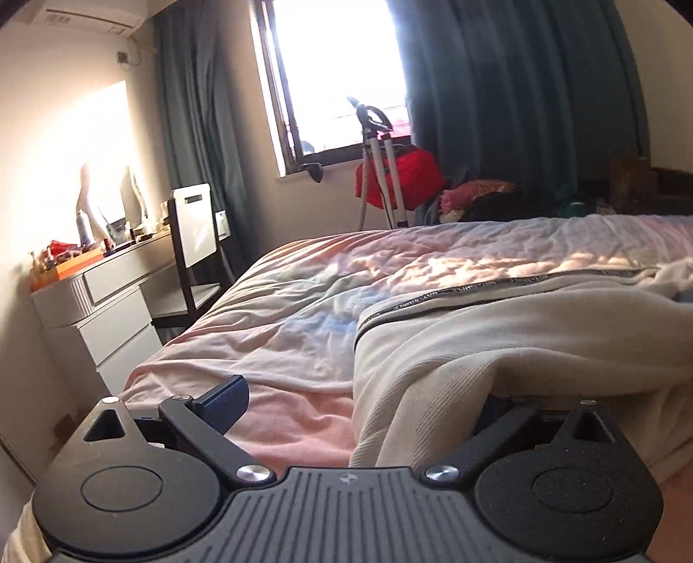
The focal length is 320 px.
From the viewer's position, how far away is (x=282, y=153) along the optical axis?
1830 millimetres

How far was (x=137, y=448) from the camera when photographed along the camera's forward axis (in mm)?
60

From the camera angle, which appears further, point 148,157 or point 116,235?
point 148,157

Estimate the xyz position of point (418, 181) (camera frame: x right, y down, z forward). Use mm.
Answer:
(313, -544, 1366)

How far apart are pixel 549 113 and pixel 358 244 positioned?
1525mm

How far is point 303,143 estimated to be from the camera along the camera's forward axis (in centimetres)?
185.5

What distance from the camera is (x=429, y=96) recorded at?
1.40 m

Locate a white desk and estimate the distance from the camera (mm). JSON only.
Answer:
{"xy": [108, 299], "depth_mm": 960}

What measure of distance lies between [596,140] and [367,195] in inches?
55.64

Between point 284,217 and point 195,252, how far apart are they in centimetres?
69.5

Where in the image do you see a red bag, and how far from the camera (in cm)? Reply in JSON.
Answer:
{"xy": [403, 173], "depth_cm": 135.4}

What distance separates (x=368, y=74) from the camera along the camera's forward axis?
1567mm

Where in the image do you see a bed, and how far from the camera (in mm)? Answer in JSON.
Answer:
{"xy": [295, 303], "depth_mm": 492}

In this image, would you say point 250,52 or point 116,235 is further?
point 250,52

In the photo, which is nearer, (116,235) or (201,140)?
(116,235)

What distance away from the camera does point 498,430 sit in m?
0.08

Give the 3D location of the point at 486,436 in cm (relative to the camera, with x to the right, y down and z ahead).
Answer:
(3.6, 3.5, 7.4)

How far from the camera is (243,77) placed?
1.59 meters

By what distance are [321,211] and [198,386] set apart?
164.5cm

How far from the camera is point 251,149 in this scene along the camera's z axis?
178.5cm

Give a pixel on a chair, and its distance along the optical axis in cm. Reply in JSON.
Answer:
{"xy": [195, 243], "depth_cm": 134.9}

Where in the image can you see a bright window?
(334, 74)
